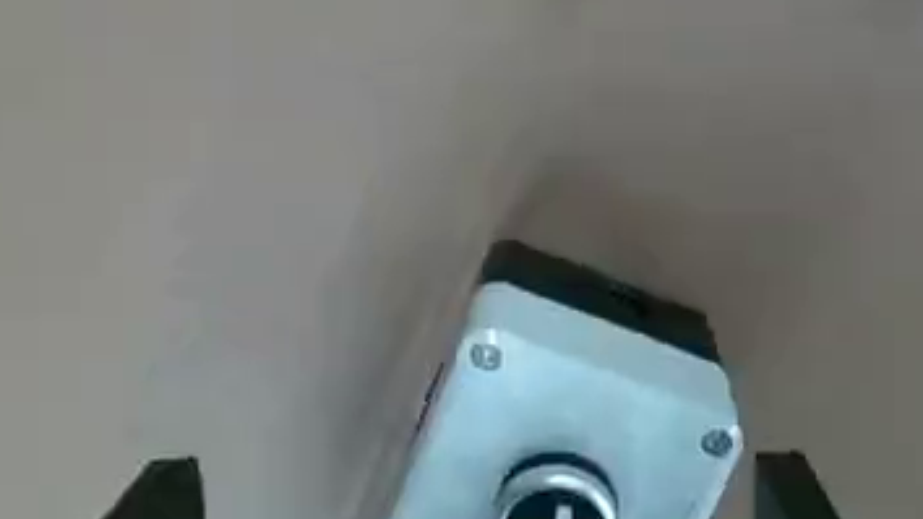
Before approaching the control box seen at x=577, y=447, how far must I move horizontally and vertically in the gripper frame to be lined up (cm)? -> right: 1.6, then down: 3.1
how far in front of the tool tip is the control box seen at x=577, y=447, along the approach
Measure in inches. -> 2.9
